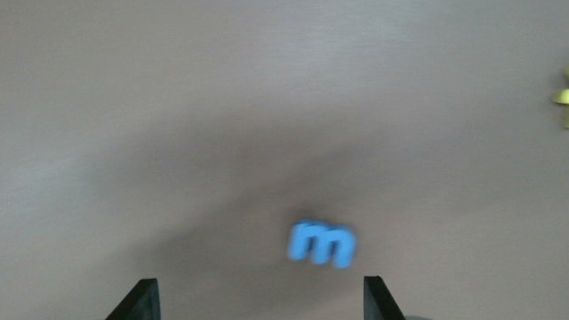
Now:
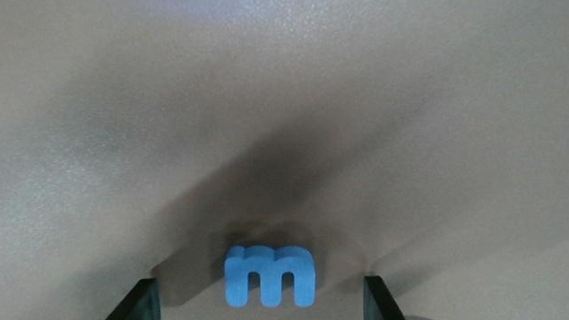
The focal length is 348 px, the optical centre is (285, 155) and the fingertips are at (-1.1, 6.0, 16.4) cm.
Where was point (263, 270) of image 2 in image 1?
[319, 236]
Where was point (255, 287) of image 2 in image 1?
[309, 249]
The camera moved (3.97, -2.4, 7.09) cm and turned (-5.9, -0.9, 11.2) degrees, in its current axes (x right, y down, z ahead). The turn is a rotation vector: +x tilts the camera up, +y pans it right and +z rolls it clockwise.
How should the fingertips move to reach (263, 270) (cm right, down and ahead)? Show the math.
Match in image 1: (319, 236)
Lens distortion: small
Corrected for the turn = (319, 236) rotated by (5.9, 0.9, -11.2) degrees = (335, 191)
Shift in y = 191 − 270 = -79 px
Pixels from centre = 191 − 155 = 36 px
Depth = (focal length × move down − pixels from centre × move ahead) / shift = (348 × (-2.4) − 36 × 7.09) / (-79) = (-835.2 − 255.24) / (-79) = -1090.44 / (-79) = 13.8 cm
Right of the camera = (x − centre x) × depth / focal length = (263 − 285) × 13.8 / 348 = -0.9 cm
Down from the camera = (y − centre y) × depth / focal length = (270 − 155) × 13.8 / 348 = 4.6 cm
Offset = (right, down, depth) − fingertips = (-0.9, 4.6, 13.8) − (-1.1, 6.0, 16.4) = (0.2, -1.4, -2.6) cm
Would the fingertips close on that exact spot? maybe
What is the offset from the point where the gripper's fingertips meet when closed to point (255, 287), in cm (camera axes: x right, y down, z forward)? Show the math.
Match in image 1: (309, 249)
Lens distortion: small
Corrected for the turn = (309, 249) rotated by (5.9, 0.9, -11.2) degrees = (328, 205)
Shift in y = 205 − 287 = -82 px
Pixels from centre = 205 − 155 = 50 px
Depth = (focal length × move down − pixels from centre × move ahead) / shift = (348 × (-2.4) − 50 × 7.09) / (-82) = (-835.2 − 354.5) / (-82) = -1189.7 / (-82) = 14.5 cm
Right of the camera = (x − centre x) × depth / focal length = (255 − 285) × 14.5 / 348 = -1.2 cm
Down from the camera = (y − centre y) × depth / focal length = (287 − 155) × 14.5 / 348 = 5.5 cm
Offset = (right, down, depth) − fingertips = (-1.2, 5.5, 14.5) − (-1.1, 6.0, 16.4) = (-0.1, -0.5, -1.9) cm
Would the fingertips close on that exact spot? yes
